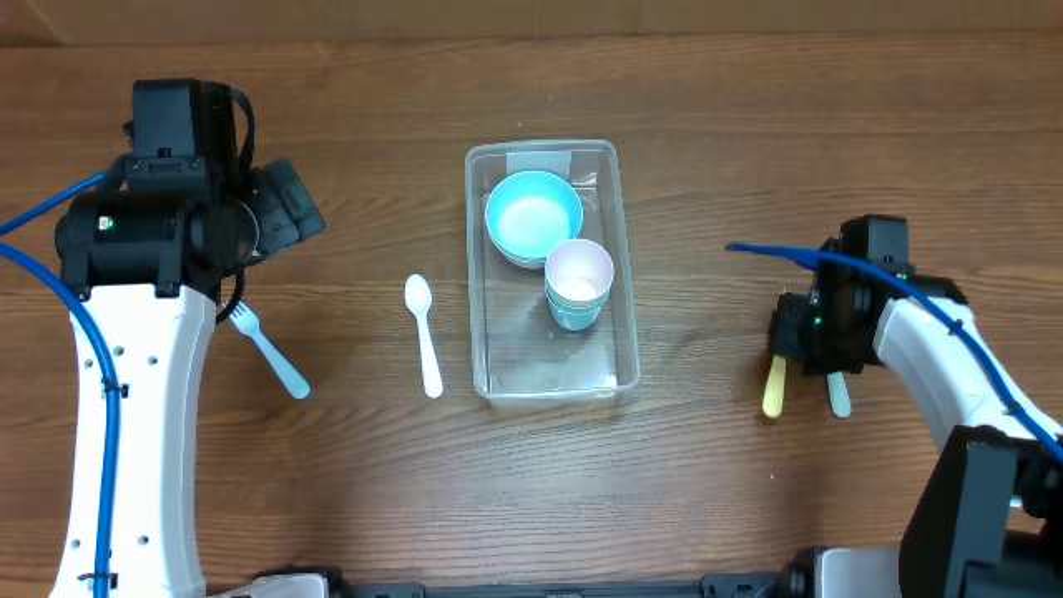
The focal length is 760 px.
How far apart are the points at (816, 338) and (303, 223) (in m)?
0.506
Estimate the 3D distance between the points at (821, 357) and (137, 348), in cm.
64.1
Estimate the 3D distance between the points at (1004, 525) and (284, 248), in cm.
53.4
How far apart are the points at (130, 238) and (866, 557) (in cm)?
57.3
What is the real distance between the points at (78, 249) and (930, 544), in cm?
52.7
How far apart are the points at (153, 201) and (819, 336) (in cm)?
60.8
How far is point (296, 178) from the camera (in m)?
0.632
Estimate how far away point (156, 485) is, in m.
0.393
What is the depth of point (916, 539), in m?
0.484
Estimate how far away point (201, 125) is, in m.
0.489
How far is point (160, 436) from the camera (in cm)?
39.9
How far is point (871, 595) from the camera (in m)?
0.584
